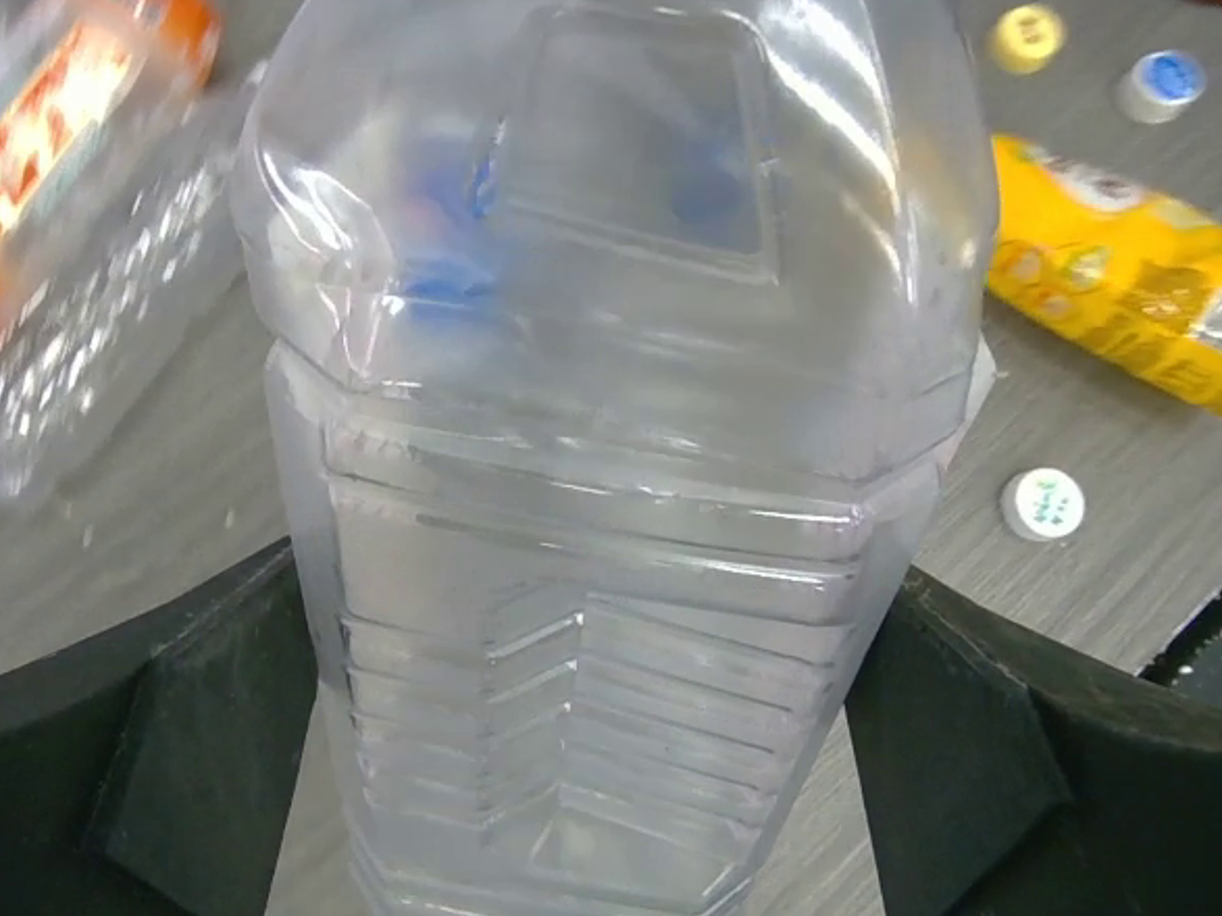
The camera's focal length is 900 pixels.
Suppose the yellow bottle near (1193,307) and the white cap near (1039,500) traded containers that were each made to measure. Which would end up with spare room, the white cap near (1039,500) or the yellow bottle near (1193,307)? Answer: The white cap
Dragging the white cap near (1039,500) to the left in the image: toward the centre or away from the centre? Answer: Toward the centre
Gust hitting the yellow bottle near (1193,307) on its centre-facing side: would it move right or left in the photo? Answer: Right
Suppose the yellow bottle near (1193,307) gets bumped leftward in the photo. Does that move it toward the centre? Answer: Yes
